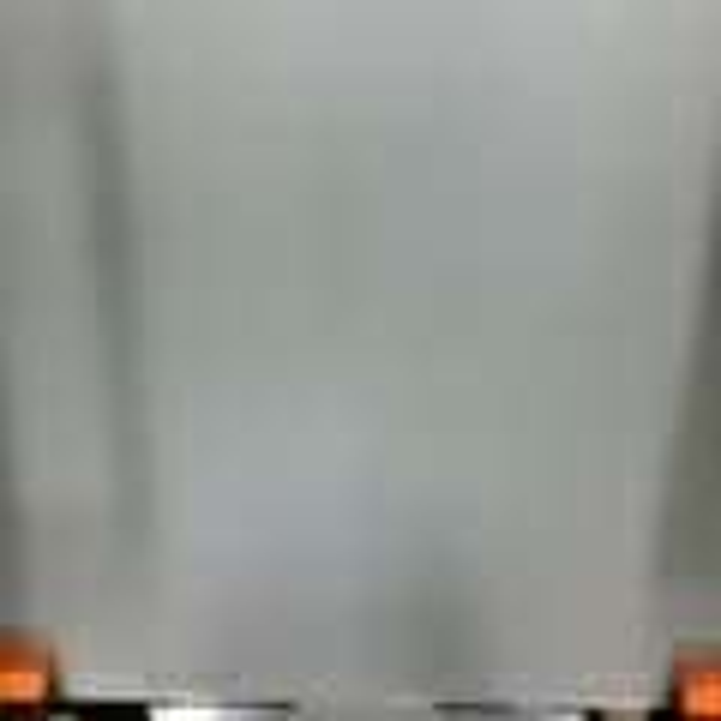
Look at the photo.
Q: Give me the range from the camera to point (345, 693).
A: about 15.5 in
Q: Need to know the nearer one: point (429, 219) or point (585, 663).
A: point (429, 219)
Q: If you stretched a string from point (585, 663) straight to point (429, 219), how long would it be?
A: about 7.9 in
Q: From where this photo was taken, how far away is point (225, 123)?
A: about 12.0 in
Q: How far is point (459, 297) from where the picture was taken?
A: about 12.9 in
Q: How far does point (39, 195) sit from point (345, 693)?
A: about 9.2 in
